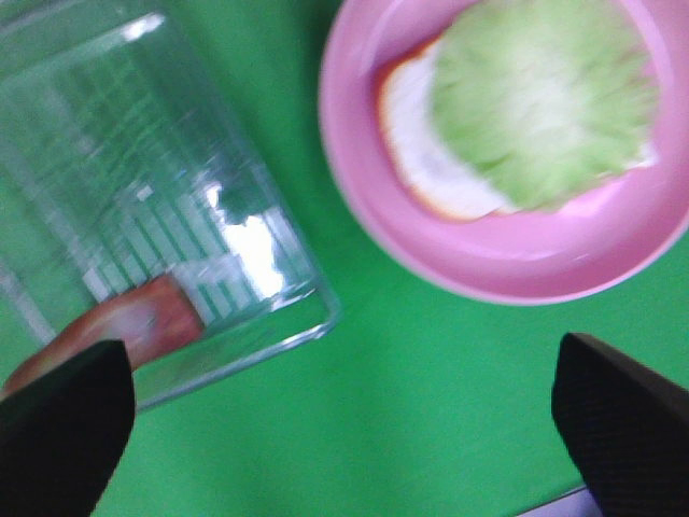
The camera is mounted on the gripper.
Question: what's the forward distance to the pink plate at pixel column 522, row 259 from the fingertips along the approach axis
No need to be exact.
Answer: 7 inches

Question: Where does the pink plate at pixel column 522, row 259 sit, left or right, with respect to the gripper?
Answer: right

